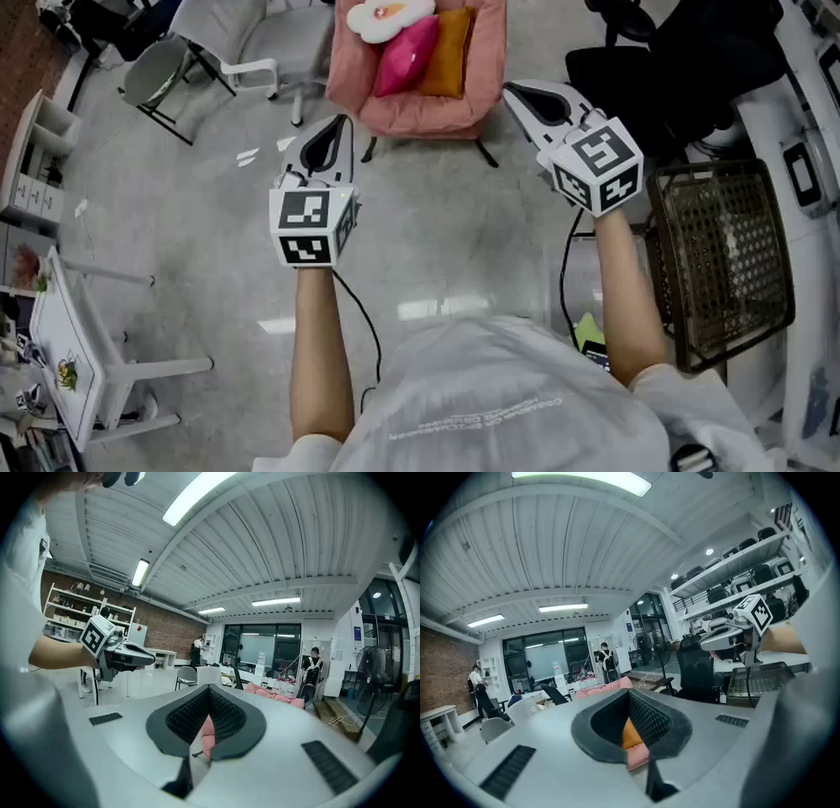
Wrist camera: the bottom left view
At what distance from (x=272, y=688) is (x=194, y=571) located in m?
4.329

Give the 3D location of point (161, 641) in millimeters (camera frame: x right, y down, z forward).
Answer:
(-2137, 176, 4090)

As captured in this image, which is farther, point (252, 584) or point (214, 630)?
point (214, 630)

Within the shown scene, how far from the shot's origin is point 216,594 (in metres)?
3.074

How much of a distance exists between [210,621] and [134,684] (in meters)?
4.515

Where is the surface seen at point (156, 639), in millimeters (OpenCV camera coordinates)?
(-2301, 58, 3923)

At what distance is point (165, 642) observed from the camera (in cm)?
419.7

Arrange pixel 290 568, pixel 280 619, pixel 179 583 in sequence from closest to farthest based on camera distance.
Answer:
pixel 290 568
pixel 179 583
pixel 280 619

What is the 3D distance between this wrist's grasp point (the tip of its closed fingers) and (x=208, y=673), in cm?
149.2

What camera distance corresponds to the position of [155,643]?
3.903 m

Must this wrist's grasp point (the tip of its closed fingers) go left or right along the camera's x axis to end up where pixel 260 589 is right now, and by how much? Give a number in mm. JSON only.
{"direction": "right", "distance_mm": 1210}

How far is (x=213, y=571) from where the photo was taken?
204.8cm

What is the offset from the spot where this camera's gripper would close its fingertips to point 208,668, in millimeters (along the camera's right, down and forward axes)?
(-26, 450, 1426)

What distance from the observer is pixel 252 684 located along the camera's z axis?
1.035m

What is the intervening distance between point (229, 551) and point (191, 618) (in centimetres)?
398.4

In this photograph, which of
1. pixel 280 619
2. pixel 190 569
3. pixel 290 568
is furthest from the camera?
pixel 280 619

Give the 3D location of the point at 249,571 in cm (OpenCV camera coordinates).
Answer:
(85.0, -144.5, 186.5)

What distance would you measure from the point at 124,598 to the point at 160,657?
276.3 cm

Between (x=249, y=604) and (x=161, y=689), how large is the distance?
3.772 m

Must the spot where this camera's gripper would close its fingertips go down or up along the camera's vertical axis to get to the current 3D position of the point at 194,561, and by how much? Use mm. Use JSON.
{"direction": "up", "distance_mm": 1680}

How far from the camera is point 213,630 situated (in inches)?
214.74

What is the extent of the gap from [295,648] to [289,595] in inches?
78.99

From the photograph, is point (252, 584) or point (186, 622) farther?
point (186, 622)

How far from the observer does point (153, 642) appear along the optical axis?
3820 mm

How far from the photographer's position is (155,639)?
390.2 cm

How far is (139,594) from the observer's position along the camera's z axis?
3.009m
